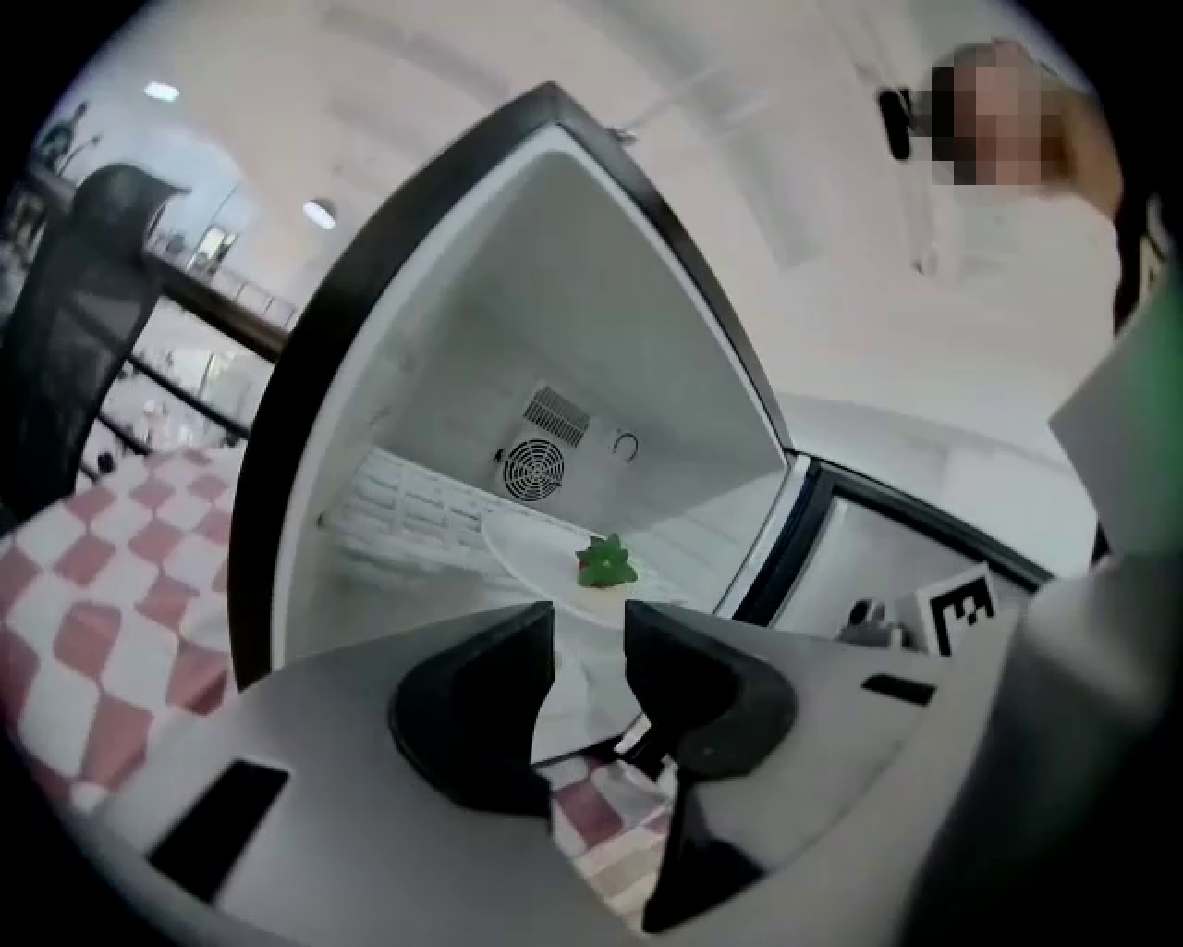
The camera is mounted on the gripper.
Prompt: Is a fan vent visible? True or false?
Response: True.

